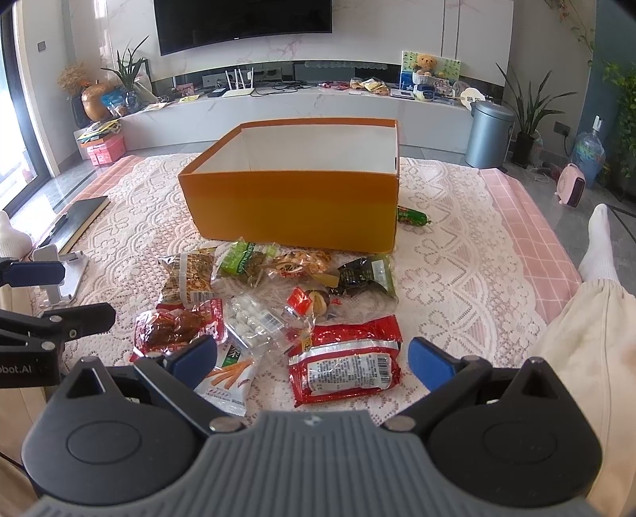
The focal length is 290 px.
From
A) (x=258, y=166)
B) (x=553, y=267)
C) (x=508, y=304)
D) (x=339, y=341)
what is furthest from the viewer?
(x=258, y=166)

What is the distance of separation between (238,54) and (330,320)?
2.003 metres

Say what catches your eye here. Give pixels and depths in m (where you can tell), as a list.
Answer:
- green sausage (411, 217): 0.445 m
- lace cloth (457, 255)
- red sausage pack (346, 364): 0.274 m
- orange box (294, 199): 0.350 m

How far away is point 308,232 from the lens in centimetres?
38.3

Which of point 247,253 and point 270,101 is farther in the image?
point 270,101

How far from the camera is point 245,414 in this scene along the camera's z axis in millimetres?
256

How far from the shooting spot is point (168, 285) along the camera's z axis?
0.330 m

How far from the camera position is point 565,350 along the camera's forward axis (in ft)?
0.740

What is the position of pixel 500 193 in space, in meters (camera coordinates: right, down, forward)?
(0.396, -0.164, 0.534)

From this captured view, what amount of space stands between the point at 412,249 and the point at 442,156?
146.2 cm

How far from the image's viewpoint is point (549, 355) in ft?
0.781

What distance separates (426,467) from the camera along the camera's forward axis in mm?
44

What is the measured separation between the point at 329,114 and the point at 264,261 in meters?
1.533

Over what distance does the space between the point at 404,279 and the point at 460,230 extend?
0.159 metres

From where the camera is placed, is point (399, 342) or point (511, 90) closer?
point (399, 342)

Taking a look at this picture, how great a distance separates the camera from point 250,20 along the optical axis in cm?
130.1

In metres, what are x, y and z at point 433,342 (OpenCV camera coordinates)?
(0.133, 0.082, 0.312)

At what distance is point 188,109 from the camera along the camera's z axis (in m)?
1.641
